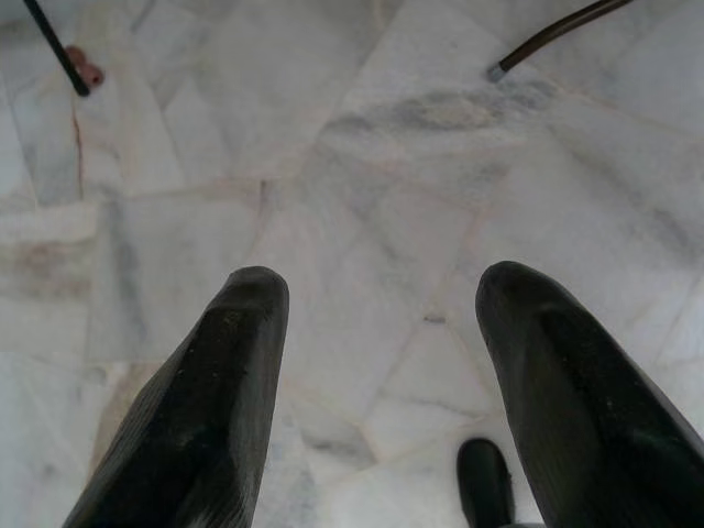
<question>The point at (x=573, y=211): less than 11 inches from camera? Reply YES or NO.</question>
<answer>NO.</answer>
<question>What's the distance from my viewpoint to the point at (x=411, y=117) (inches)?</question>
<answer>Around 30.5 inches.</answer>
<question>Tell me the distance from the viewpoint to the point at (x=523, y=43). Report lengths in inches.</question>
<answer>Around 30.1 inches.</answer>
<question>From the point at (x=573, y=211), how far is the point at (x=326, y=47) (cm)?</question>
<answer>Around 53.6 centimetres.</answer>
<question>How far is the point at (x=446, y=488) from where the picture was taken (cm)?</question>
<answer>Around 63.7 centimetres.</answer>
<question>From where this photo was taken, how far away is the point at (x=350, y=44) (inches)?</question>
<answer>Around 33.0 inches.</answer>
